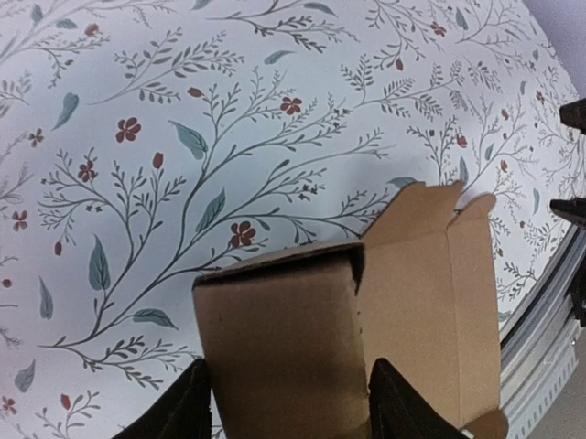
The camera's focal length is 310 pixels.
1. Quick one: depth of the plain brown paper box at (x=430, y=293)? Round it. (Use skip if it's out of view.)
20 cm
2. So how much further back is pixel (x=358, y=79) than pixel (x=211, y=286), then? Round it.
12 cm
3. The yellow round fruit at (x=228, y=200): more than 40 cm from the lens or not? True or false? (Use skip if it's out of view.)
skip
